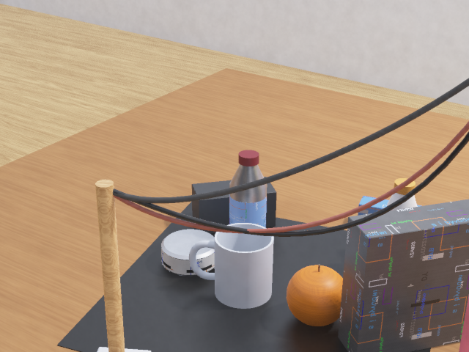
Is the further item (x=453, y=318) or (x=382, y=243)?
(x=453, y=318)

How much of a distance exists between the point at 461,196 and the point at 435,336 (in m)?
0.449

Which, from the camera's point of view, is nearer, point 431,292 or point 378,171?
point 431,292

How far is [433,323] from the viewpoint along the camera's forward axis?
36.35 inches

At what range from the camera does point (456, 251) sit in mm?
884

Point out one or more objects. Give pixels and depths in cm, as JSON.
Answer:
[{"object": "can", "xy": [181, 251], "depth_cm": 107.7}]

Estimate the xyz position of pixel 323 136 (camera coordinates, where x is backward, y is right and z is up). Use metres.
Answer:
(-1.569, 0.188, 0.083)

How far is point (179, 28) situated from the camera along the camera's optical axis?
4498 millimetres

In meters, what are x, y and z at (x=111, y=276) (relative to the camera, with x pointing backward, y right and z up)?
(-0.814, -0.134, -0.110)

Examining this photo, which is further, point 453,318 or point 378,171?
point 378,171

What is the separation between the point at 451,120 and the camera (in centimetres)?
166.0

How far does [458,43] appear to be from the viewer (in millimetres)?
3502

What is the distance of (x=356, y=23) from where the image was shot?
3.781 metres

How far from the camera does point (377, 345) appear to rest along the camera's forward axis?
91.0 cm

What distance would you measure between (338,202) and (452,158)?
1.910ft

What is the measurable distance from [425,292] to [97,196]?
0.410 metres

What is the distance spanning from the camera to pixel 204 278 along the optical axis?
3.420ft

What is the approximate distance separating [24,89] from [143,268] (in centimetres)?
283.8
